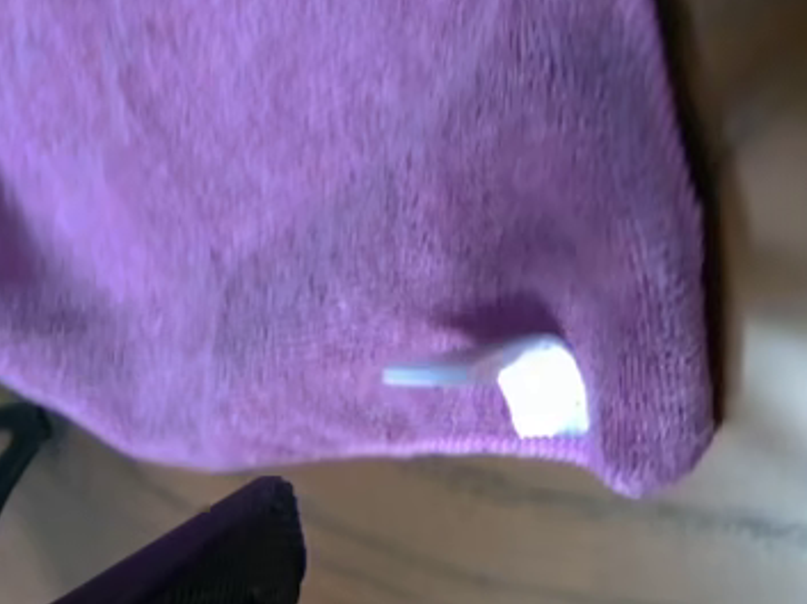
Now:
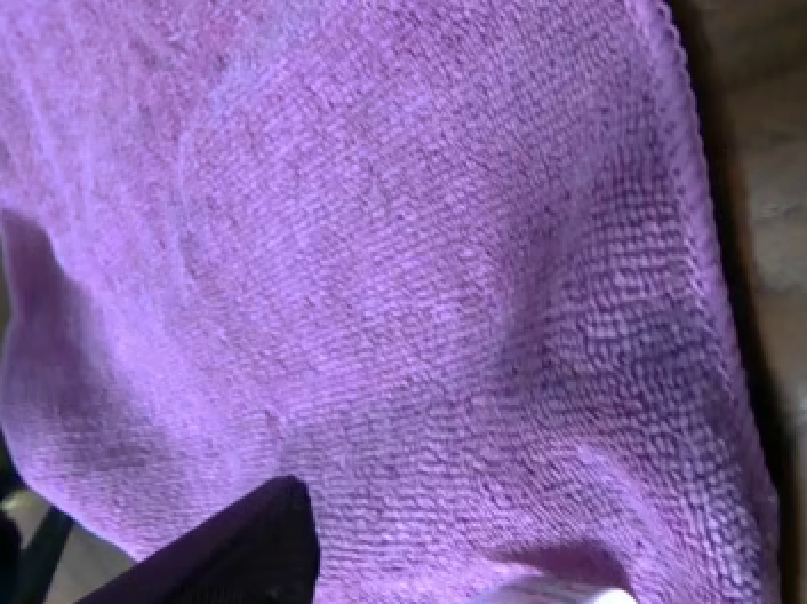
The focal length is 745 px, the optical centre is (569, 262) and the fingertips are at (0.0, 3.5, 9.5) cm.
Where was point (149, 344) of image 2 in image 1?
[90, 202]
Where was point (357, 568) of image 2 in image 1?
[302, 358]
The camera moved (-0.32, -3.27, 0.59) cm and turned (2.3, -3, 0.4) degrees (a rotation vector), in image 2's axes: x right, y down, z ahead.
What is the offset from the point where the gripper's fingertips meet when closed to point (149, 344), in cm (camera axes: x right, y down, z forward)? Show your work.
Same point in image 1: (90, 202)
Lens distortion: small
Corrected for the turn = (90, 202) rotated by (-2.3, 3, -0.4) degrees = (144, 237)
Parallax in y = 237 - 344 = -107 px
Pixels from centre = 237 - 262 = -25 px
Depth = (focal length · move down - pixels from centre · move ahead) / parallax = (745 · (-3.27) - (-25) · 0.59) / (-107) = (-2436.15 - (-14.75)) / (-107) = -2421.4 / (-107) = 22.6 cm
Right of the camera = (x - centre x) · depth / focal length = (149 - 569) · 22.6 / 745 = -12.7 cm
Down from the camera = (y - centre y) · depth / focal length = (344 - 262) · 22.6 / 745 = 2.5 cm
Offset = (right, down, depth) - fingertips = (-12.7, 2.5, 22.6) - (0.0, 3.5, 9.5) = (-12.7, -1.0, 13.1) cm
Between the fingers? no
